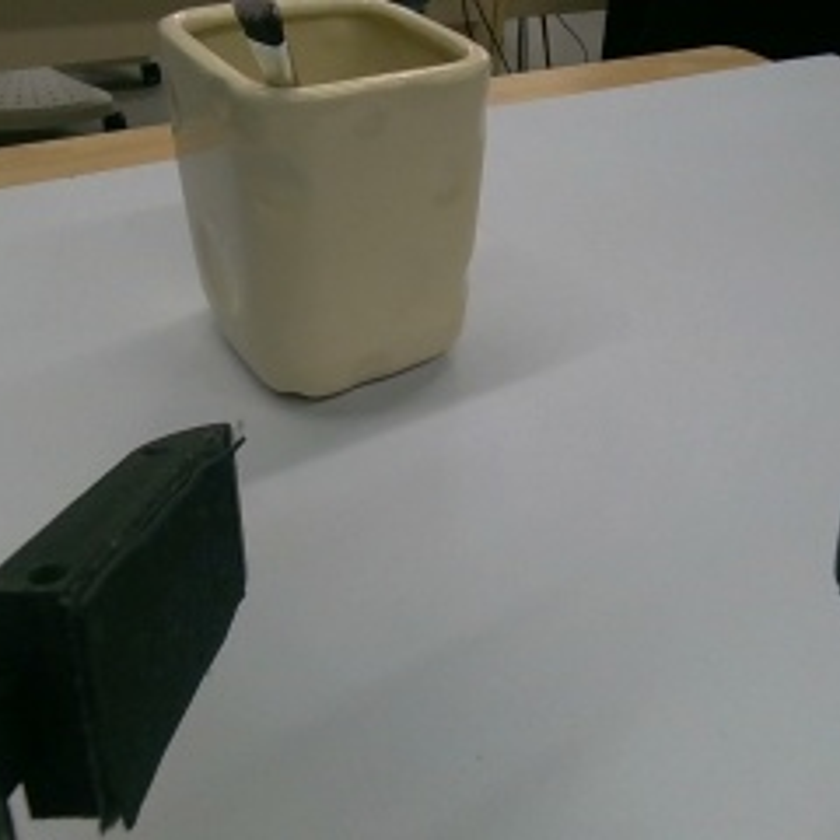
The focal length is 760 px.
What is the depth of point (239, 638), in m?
0.20
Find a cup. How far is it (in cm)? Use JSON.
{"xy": [330, 166], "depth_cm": 20.3}
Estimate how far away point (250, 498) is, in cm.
23.3
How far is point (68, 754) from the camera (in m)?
0.07
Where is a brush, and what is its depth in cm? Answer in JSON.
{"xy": [264, 43], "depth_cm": 17.6}
